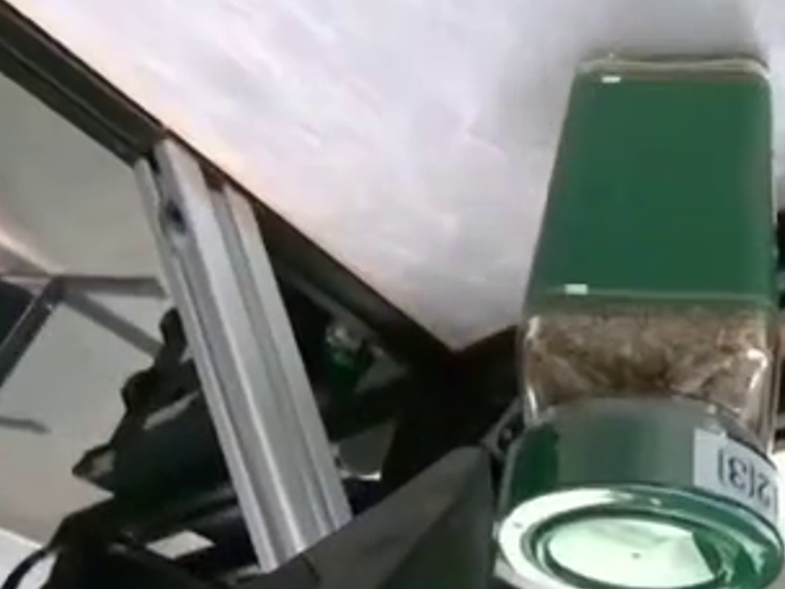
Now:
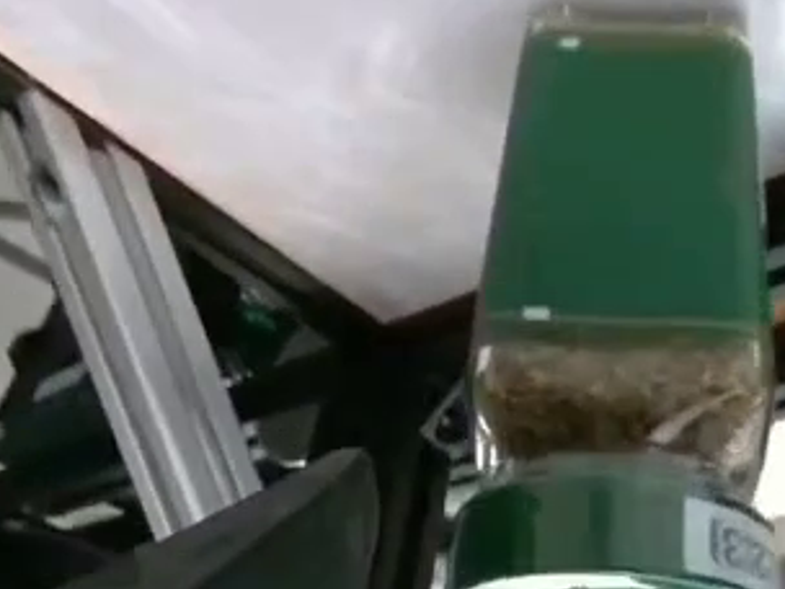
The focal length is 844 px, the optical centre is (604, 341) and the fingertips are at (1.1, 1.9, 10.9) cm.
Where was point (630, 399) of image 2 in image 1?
[654, 360]
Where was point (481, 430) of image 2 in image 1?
[529, 396]
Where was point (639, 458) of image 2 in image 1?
[659, 402]
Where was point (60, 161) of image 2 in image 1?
[187, 199]
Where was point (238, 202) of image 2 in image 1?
[333, 237]
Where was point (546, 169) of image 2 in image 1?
[588, 176]
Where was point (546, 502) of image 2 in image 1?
[577, 433]
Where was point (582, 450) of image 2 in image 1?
[611, 397]
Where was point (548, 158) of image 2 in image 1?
[590, 168]
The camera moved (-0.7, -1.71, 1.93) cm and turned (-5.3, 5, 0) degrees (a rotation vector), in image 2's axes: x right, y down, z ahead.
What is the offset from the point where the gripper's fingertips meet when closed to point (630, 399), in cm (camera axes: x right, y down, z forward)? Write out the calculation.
Same point in image 1: (654, 360)
Lens distortion: small
Corrected for the turn = (654, 360) rotated by (5.3, -5, 0) degrees = (580, 282)
Disparity in y = 282 - 399 = -117 px
Pixels from centre = 282 - 341 = -59 px
Depth = (focal length × move down - pixels from centre × move ahead) / disparity = (844 × (-1.71) - (-59) × 1.93) / (-117) = (-1443.24 - (-113.87)) / (-117) = -1329.37 / (-117) = 11.4 cm
Right of the camera = (x - centre x) × depth / focal length = (630 - 604) × 11.4 / 844 = 0.4 cm
Down from the camera = (y - centre y) × depth / focal length = (399 - 341) × 11.4 / 844 = 0.8 cm
From the fingertips = (right, down, depth) - fingertips = (0.4, 0.8, 11.4) - (1.1, 1.9, 10.9) = (-0.7, -1.1, 0.5) cm
Between the fingers? maybe
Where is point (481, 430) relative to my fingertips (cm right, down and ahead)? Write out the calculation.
Same point in image 1: (529, 396)
Lens distortion: small
Corrected for the turn = (529, 396) rotated by (5.3, -5, 0) degrees = (454, 318)
Disparity in y = 318 - 430 = -112 px
Pixels from centre = 318 - 341 = -23 px
Depth = (focal length × move down - pixels from centre × move ahead) / disparity = (844 × (-1.71) - (-23) × 1.93) / (-112) = (-1443.24 - (-44.39)) / (-112) = -1398.85 / (-112) = 12.5 cm
Right of the camera = (x - centre x) × depth / focal length = (481 - 604) × 12.5 / 844 = -1.8 cm
Down from the camera = (y - centre y) × depth / focal length = (430 - 341) × 12.5 / 844 = 1.3 cm
From the fingertips = (right, down, depth) - fingertips = (-1.8, 1.3, 12.5) - (1.1, 1.9, 10.9) = (-2.9, -0.6, 1.6) cm
Between the fingers? no
